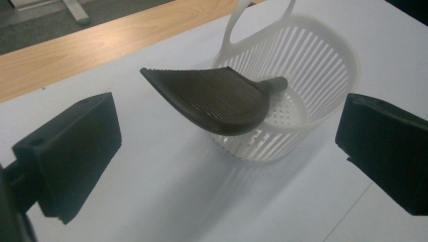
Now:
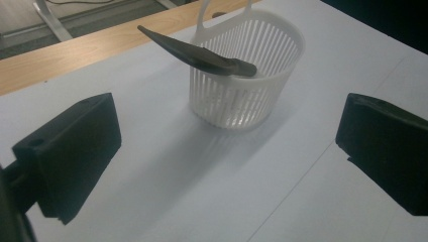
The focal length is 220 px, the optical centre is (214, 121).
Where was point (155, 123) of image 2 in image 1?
[165, 148]
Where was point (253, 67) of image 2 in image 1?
[284, 81]
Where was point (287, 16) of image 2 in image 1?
[325, 10]
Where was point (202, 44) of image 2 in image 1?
[226, 63]
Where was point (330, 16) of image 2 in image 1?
[377, 11]
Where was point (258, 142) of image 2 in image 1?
[284, 178]
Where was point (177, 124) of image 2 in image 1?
[190, 150]
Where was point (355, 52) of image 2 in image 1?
[406, 60]
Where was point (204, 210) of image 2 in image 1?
out of view
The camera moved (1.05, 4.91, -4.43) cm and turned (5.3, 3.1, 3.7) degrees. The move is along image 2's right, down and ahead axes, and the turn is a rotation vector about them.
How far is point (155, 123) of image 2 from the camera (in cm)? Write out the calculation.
Same point in image 1: (165, 148)
Lens distortion: small
Corrected for the turn = (165, 148) rotated by (-5.3, -3.1, -3.7) degrees = (154, 173)
Shift in y = 173 - 123 = 50 px
Pixels from centre = 173 - 121 = 52 px
Depth = (focal length * move down - pixels from centre * move ahead) / shift = (220 * 4.91 - 52 * (-4.43)) / 50 = (1080.2 - (-230.36)) / 50 = 1310.56 / 50 = 26.2 cm
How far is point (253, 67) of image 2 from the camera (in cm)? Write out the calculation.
Same point in image 1: (284, 81)
Lens distortion: small
Corrected for the turn = (284, 81) rotated by (-5.3, -3.1, -3.7) degrees = (268, 98)
Shift in y = 98 - 67 = 31 px
Pixels from centre = 98 - 121 = -23 px
Depth = (focal length * move down - pixels from centre * move ahead) / shift = (220 * 4.91 - (-23) * (-4.43)) / 31 = (1080.2 - 101.89) / 31 = 978.31 / 31 = 31.6 cm
